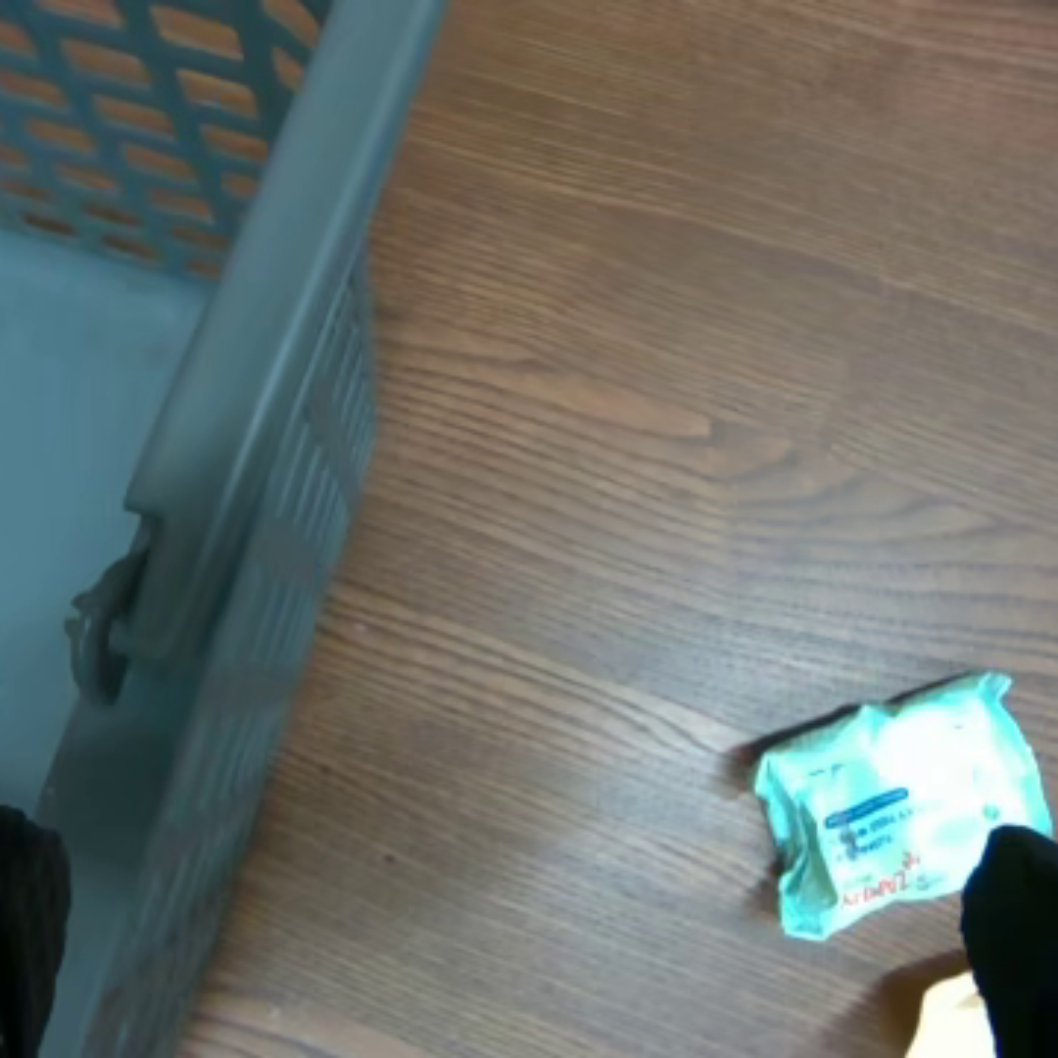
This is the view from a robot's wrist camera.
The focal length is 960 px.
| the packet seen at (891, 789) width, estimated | 7.4 centimeters. |
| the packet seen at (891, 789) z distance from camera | 36.6 centimeters. |
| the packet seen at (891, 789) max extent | 10.6 centimeters. |
